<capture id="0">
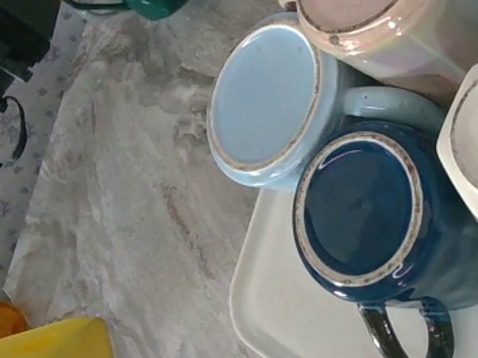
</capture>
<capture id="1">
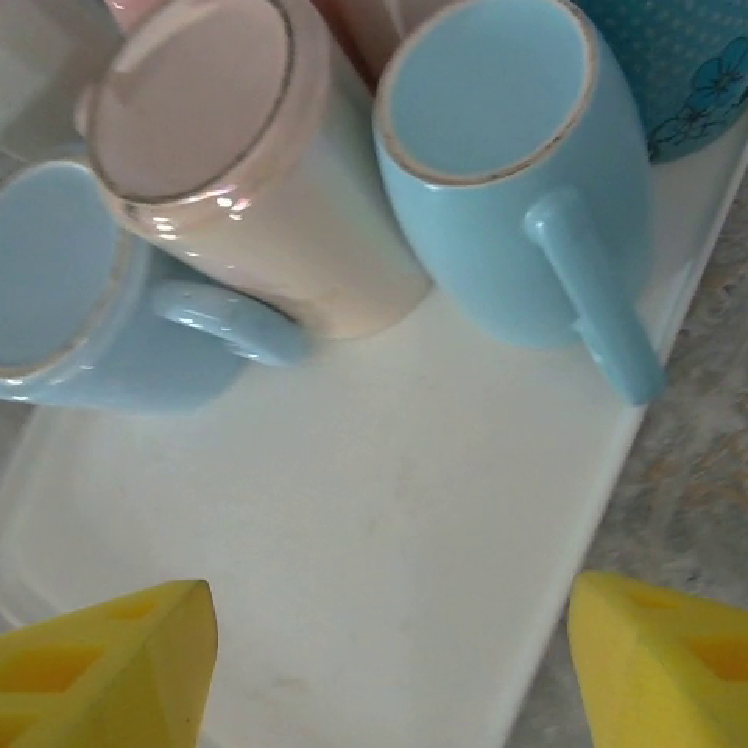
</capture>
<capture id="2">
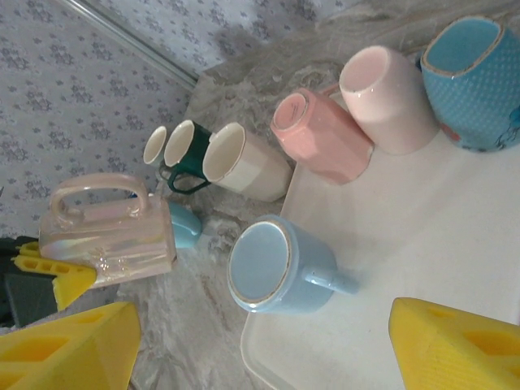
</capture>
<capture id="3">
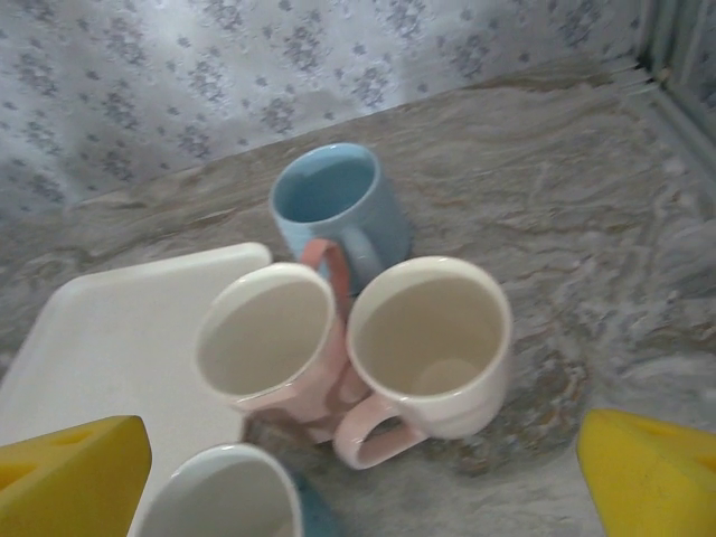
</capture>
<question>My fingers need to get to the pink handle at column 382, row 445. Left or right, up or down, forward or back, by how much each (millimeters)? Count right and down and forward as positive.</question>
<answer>[+11, +110, +98]</answer>
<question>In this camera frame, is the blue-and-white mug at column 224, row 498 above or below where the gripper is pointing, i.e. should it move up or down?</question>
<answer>down</answer>
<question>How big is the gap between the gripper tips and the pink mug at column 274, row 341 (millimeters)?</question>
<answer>192</answer>
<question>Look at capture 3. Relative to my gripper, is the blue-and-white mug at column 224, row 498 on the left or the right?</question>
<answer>left</answer>
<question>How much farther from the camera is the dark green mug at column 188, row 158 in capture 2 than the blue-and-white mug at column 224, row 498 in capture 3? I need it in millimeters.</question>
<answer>271</answer>
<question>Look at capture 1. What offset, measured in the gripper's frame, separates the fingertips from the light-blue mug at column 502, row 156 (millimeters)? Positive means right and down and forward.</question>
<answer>[+27, -57, +84]</answer>
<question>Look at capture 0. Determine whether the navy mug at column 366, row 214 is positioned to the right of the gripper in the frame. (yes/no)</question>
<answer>yes</answer>
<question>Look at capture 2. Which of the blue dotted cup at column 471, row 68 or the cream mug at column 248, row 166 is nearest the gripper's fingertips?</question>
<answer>blue dotted cup</answer>
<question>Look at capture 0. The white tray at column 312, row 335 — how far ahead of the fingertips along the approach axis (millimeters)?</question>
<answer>186</answer>
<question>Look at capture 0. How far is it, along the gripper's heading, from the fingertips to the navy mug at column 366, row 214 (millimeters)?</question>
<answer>129</answer>
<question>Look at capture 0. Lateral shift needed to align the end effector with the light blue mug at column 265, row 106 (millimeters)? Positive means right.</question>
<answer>-20</answer>
